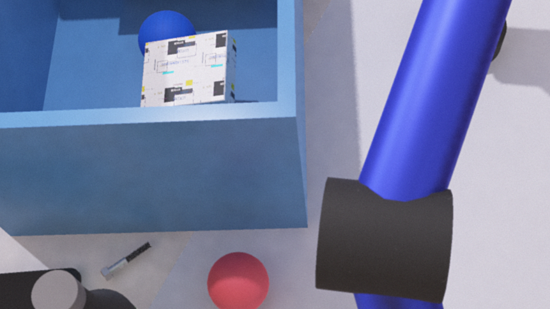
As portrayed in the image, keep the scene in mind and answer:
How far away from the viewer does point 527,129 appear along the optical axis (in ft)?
2.452

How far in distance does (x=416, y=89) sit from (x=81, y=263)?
446mm

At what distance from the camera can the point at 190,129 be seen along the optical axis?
21.22 inches

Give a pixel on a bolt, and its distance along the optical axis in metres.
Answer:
(122, 262), 0.706 metres

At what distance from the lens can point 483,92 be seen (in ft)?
2.530

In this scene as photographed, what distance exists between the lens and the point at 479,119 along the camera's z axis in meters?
0.757

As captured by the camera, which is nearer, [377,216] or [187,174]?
[377,216]

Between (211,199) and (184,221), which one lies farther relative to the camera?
(184,221)

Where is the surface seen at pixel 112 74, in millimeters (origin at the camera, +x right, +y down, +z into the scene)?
(-181, -89, 815)

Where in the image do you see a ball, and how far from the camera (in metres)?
(237, 283), 0.641 metres

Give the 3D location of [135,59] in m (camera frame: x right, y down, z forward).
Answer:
(-0.156, -0.107, 0.822)

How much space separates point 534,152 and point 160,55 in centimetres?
38.5

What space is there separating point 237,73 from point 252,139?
0.262 metres

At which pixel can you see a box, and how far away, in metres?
[190, 71], 0.691 metres

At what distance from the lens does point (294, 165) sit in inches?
23.37

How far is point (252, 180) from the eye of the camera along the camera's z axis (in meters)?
0.619

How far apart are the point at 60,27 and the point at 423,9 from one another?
55.7 centimetres

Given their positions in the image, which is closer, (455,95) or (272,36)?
(455,95)

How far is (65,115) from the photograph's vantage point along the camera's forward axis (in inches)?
21.17

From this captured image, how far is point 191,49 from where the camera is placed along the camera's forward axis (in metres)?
0.699
